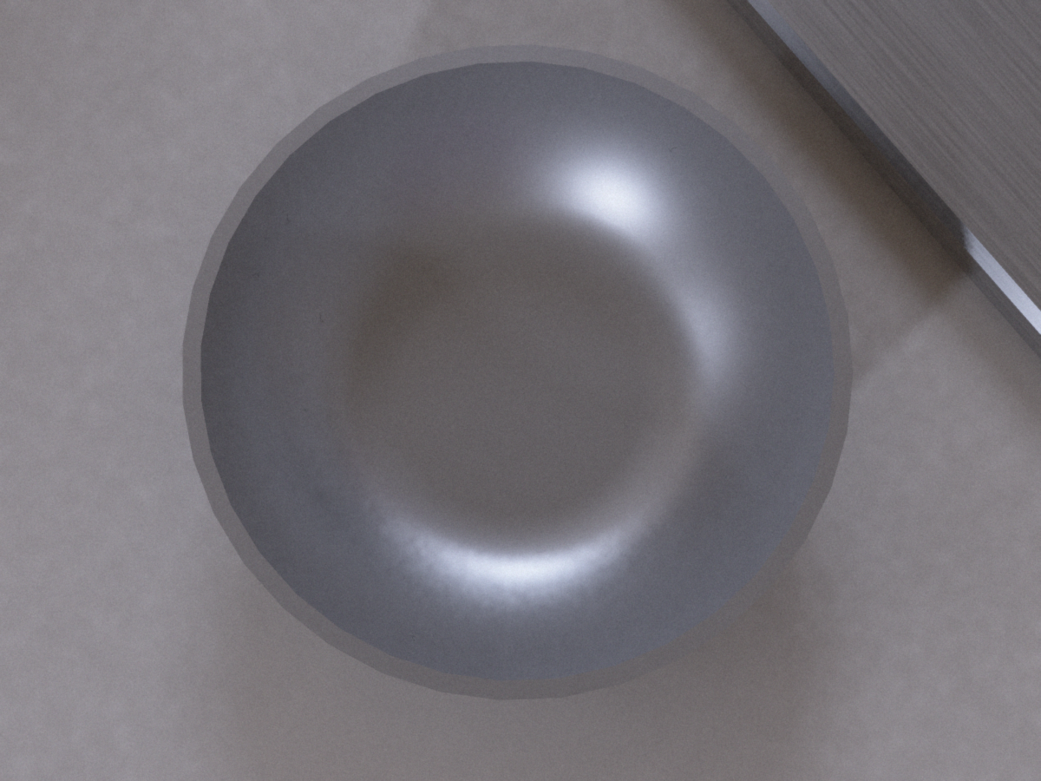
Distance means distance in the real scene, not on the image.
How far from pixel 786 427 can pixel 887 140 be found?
0.06 metres

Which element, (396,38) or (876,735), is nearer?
(876,735)

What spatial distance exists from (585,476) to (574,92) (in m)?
0.07

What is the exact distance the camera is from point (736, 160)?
298mm

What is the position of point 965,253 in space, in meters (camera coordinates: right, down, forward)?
(0.078, -0.024, 0.316)

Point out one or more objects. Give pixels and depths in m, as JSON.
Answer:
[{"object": "bowl", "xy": [517, 372], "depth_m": 0.316}]

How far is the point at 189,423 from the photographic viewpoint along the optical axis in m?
0.29

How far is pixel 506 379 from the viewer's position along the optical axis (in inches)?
12.45

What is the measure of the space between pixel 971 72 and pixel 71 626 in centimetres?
18.6

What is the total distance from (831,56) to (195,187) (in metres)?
0.12

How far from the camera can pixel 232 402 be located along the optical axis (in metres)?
0.30

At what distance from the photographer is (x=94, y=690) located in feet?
1.02

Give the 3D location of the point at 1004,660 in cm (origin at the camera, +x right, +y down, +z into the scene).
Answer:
(8.4, 4.7, 31.0)

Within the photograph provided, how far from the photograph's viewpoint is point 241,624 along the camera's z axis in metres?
0.31

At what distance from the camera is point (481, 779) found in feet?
1.00

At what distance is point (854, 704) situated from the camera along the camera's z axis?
0.31 metres

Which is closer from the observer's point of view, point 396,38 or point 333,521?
point 333,521
